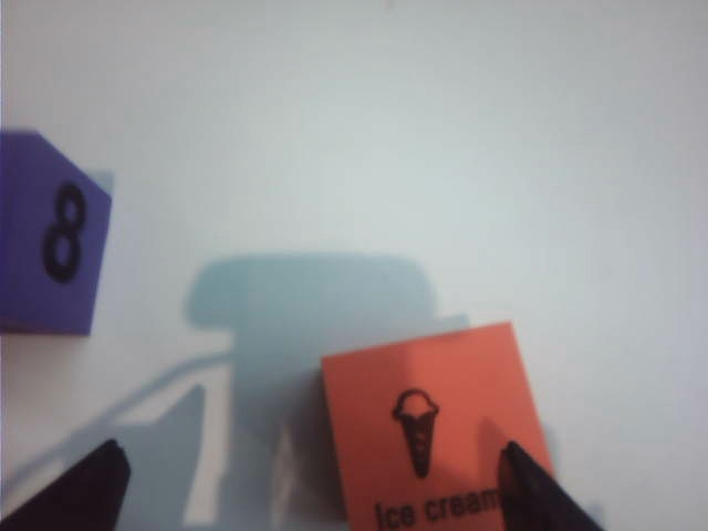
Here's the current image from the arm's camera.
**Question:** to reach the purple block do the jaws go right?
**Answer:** no

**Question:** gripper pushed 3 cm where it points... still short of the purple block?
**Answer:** yes

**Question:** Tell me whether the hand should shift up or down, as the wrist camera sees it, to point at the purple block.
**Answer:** up

